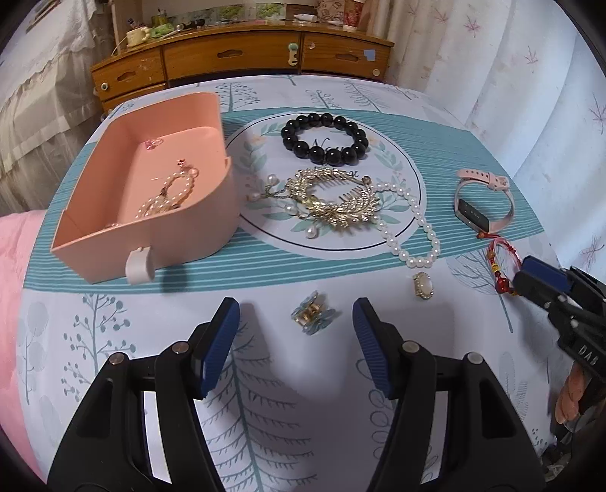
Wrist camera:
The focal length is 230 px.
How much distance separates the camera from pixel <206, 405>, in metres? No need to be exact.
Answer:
~0.10 m.
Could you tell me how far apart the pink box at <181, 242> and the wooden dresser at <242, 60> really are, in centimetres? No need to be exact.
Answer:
~81 cm.
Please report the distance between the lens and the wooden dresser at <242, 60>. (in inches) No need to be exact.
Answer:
~25 in.
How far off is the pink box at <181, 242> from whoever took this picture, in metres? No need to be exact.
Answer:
~0.13 m.
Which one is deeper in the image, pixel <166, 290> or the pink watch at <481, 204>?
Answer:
The pink watch at <481, 204>.
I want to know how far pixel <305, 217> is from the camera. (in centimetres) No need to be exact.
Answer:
~17 cm.
